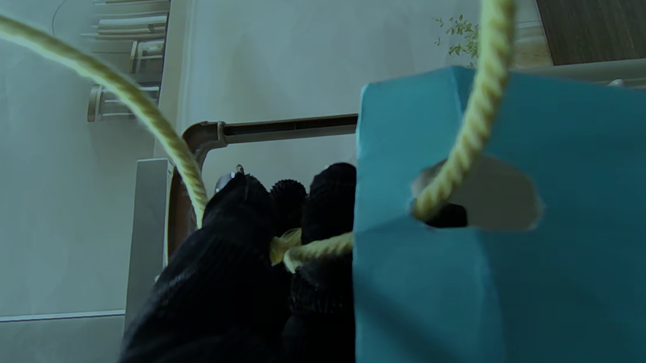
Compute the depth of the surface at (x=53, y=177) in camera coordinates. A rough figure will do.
About 17 inches.
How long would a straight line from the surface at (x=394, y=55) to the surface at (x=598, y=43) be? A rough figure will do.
About 9 inches.
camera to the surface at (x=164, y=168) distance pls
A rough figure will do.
About 17 inches.
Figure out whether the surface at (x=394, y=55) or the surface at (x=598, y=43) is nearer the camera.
The surface at (x=598, y=43).
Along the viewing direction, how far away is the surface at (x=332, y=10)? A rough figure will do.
About 20 inches.
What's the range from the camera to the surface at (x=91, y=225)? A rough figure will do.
About 17 inches.
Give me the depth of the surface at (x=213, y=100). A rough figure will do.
About 18 inches.
